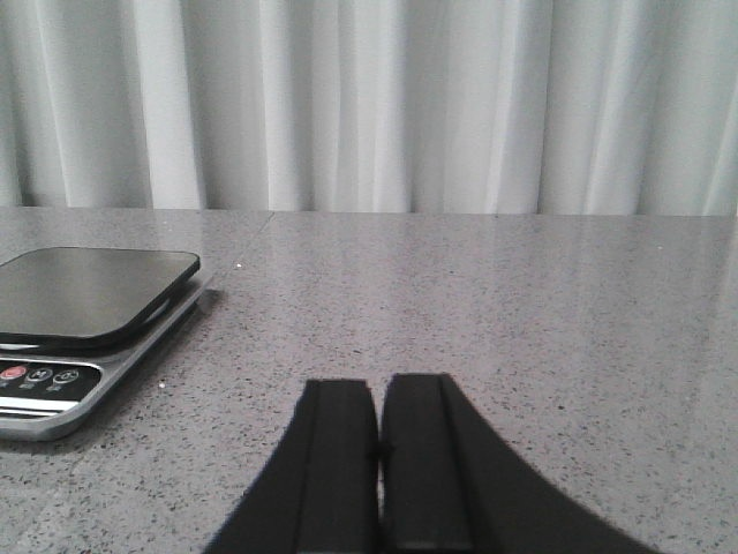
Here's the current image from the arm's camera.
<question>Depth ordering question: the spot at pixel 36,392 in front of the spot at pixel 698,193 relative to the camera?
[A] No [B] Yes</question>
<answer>B</answer>
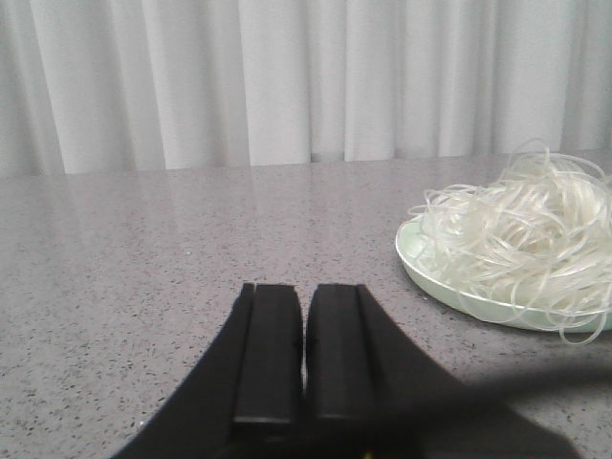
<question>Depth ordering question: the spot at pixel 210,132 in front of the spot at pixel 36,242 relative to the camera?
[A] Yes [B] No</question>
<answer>B</answer>
